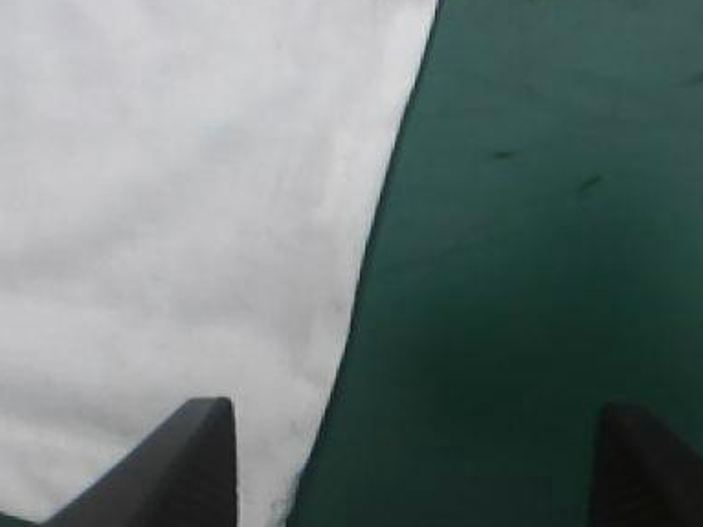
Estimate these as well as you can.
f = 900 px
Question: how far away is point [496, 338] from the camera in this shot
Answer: 7.5 in.

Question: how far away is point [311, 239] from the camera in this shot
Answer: 7.7 in.

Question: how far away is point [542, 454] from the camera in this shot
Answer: 7.4 in.

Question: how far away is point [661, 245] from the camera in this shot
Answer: 7.1 in.

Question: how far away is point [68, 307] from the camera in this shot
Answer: 8.5 in.

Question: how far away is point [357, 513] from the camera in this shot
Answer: 7.9 in.

